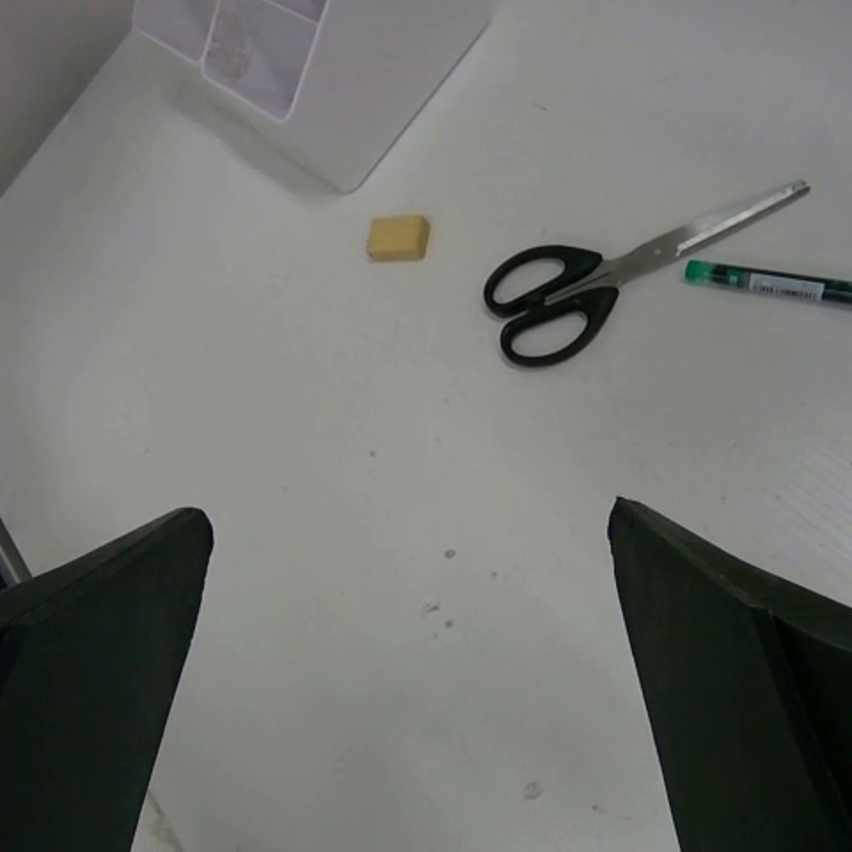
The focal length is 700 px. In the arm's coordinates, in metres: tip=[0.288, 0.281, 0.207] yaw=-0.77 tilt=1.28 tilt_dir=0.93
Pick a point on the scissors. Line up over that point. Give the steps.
Scissors: at (568, 302)
Going straight down, the gripper lands at: (590, 617)
Error right in the image ≈ 0.007 m, ignoring height (the point only appears left of the landing spot because of the viewpoint)
Error up in the image ≈ 0.148 m
Image right, in the arm's axes = (cos(yaw), sin(yaw)) = (cos(-0.77), sin(-0.77)) = (0.718, -0.696)
Image up, in the arm's axes = (-sin(yaw), cos(yaw)) = (0.696, 0.718)
Move = error right × image right + error up × image up = 0.007 × (0.718, -0.696) + 0.148 × (0.696, 0.718) = (0.108, 0.101) m
New position = tip + move = (0.288, 0.281) + (0.108, 0.101) = (0.396, 0.382) m
Distance to move = √(0.108² + 0.101²) = 0.148 m
Already lined up (within 0.02 m)? 0.148 ≥ 0.02, so no
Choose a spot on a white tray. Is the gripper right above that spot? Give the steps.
White tray: at (350, 98)
Going straight down, the gripper lands at: (590, 617)
Error right in the image ≈ -0.092 m
Error up in the image ≈ 0.277 m
Image right, in the arm's axes = (cos(yaw), sin(yaw)) = (cos(-0.77), sin(-0.77)) = (0.718, -0.696)
Image up, in the arm's axes = (-sin(yaw), cos(yaw)) = (0.696, 0.718)
Move = error right × image right + error up × image up = -0.092 × (0.718, -0.696) + 0.277 × (0.696, 0.718) = (0.127, 0.263) m
New position = tip + move = (0.288, 0.281) + (0.127, 0.263) = (0.415, 0.544) m
Distance to move = √(0.127² + 0.263²) = 0.292 m
Lined up (within 0.02 m)? 0.292 ≥ 0.02, so no
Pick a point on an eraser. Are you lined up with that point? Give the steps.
Eraser: at (398, 238)
Going straight down, the gripper lands at: (590, 617)
Error right in the image ≈ -0.082 m
Error up in the image ≈ 0.210 m
Image right, in the arm's axes = (cos(yaw), sin(yaw)) = (cos(-0.77), sin(-0.77)) = (0.718, -0.696)
Image up, in the arm's axes = (-sin(yaw), cos(yaw)) = (0.696, 0.718)
Move = error right × image right + error up × image up = -0.082 × (0.718, -0.696) + 0.210 × (0.696, 0.718) = (0.087, 0.208) m
New position = tip + move = (0.288, 0.281) + (0.087, 0.208) = (0.375, 0.489) m
Distance to move = √(0.087² + 0.208²) = 0.225 m
Lined up (within 0.02 m)? 0.225 ≥ 0.02, so no
